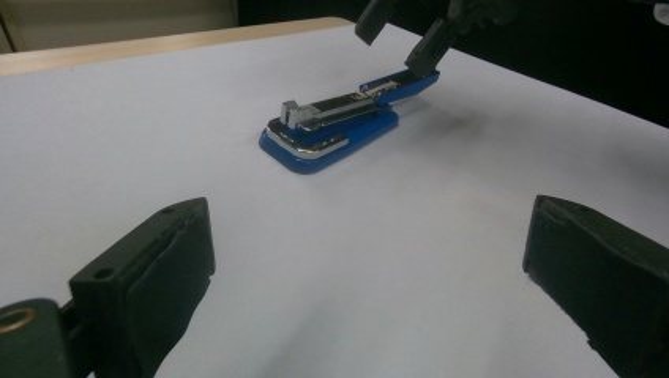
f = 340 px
Q1. Where along the depth axis is pixel x=183, y=306, counting from the camera, in millimeters? Digits only.
A1. 77

Q2. Give an estimate of the distance between the stapler @ x=335, y=125 and pixel x=294, y=37. (in millimeters) Digits only.
A2. 284

Q3. is the stapler @ x=335, y=125 behind pixel x=294, y=37 depth-wise
A3. No

Q4. What's the distance from my viewpoint to pixel x=584, y=273, in millimeters? Digits only.
A4. 75

Q5. Check which of pixel x=441, y=241 and pixel x=35, y=270 is farther from the camera.
A5. pixel x=441, y=241

Q6. Work out how far pixel x=478, y=208 is from the camera's viewpoint. (in millimeters) Digits only.
A6. 257

Q7. Find the distance between pixel x=161, y=333 and the camera. (in millimeters) Digits only.
A7. 69

Q8. how far is it pixel x=584, y=273 to pixel x=183, y=306
(in millimeters) Digits only.
A8. 90

